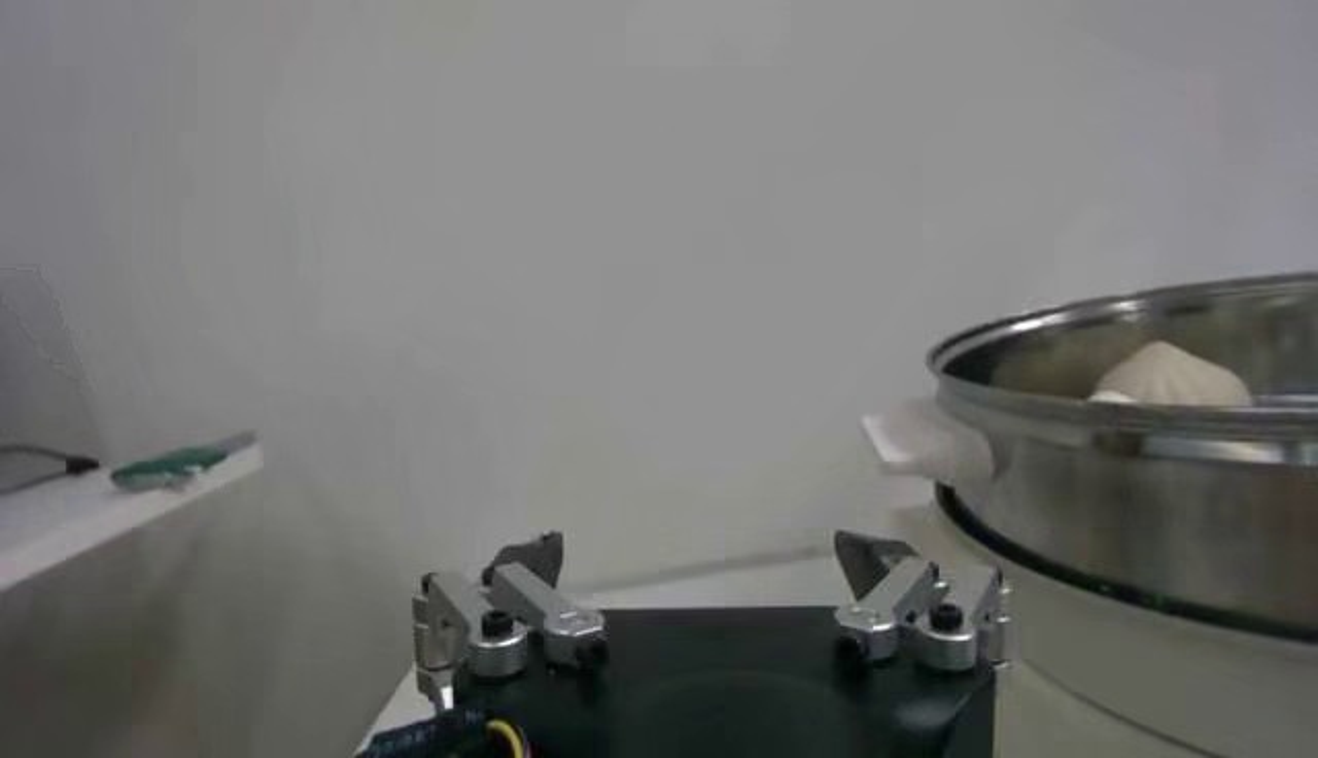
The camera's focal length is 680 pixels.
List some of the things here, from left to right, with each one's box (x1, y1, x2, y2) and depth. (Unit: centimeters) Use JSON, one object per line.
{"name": "green utility knife", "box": [111, 433, 255, 492], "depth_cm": 45.1}
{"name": "metal steamer pot", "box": [865, 274, 1318, 641], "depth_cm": 21.3}
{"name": "white electric cooker", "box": [890, 501, 1318, 758], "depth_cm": 25.7}

